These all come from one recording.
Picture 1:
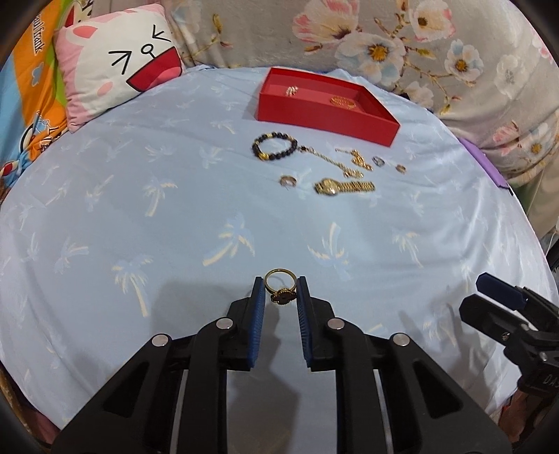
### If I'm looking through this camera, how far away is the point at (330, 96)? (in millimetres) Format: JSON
{"result_mm": 454}

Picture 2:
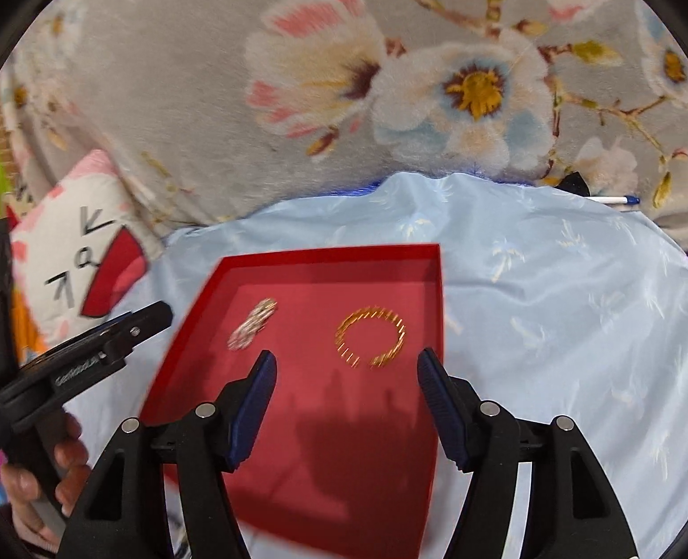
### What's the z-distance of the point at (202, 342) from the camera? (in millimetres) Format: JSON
{"result_mm": 265}

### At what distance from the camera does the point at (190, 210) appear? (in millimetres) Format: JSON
{"result_mm": 452}

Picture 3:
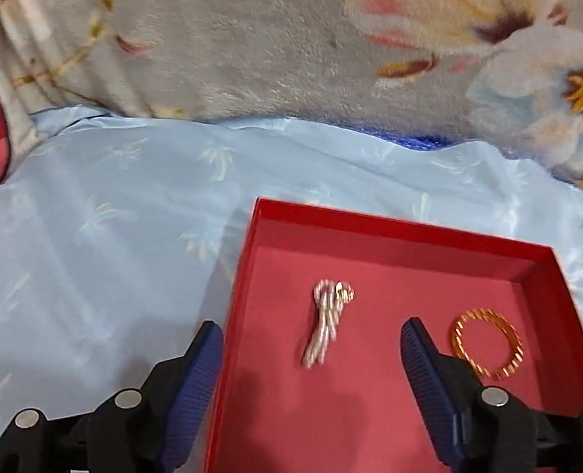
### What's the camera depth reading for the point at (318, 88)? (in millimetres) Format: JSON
{"result_mm": 334}

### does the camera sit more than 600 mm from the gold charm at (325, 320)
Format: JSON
{"result": false}

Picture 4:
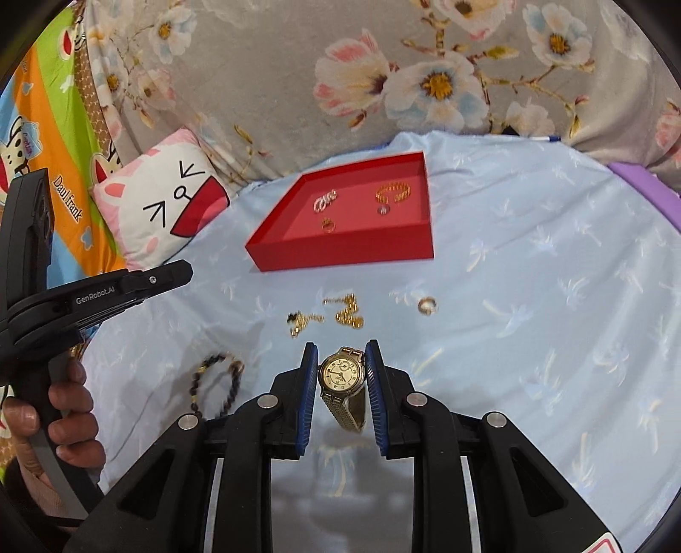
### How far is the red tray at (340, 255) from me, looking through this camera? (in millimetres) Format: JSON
{"result_mm": 311}

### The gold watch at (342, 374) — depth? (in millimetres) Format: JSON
{"result_mm": 110}

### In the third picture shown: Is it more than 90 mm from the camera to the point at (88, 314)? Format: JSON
{"result": true}

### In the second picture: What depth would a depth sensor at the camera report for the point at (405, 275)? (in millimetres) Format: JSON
{"result_mm": 261}

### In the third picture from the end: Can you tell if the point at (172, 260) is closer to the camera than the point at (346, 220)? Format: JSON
{"result": false}

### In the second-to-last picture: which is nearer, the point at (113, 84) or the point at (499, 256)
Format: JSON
{"result": "point at (499, 256)"}

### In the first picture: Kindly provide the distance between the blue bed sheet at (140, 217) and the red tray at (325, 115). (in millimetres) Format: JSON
{"result_mm": 292}

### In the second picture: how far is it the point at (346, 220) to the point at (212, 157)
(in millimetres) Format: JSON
{"result_mm": 232}

